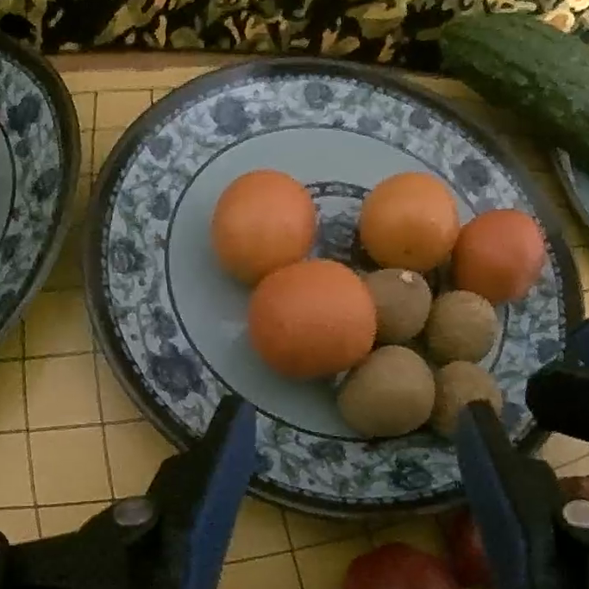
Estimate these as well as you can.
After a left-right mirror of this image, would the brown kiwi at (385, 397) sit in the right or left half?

left

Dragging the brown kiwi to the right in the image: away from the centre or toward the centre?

away from the centre

